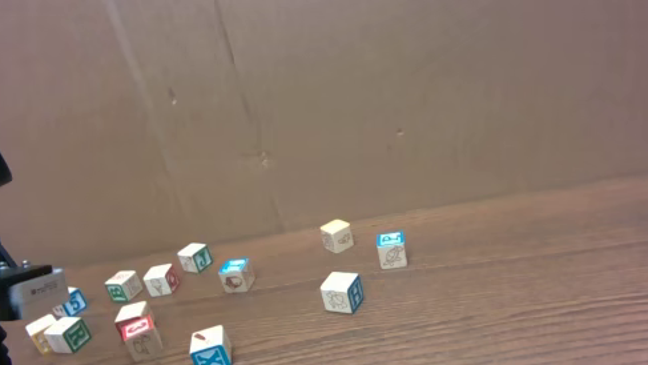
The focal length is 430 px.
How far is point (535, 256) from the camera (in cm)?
44.8
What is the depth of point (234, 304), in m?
0.504
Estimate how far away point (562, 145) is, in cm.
55.4
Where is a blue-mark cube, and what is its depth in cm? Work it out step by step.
Position in the image: (209, 340)
Opposite edges: (190, 357), (230, 345)
Span in the image = √((230 − 190)² + (357 − 345)²) = 42 px
Actual span ≈ 3.7 cm
Depth = focal length × actual span ÷ span in the image = 430 × 3.7 ÷ 42 = 37.9 cm
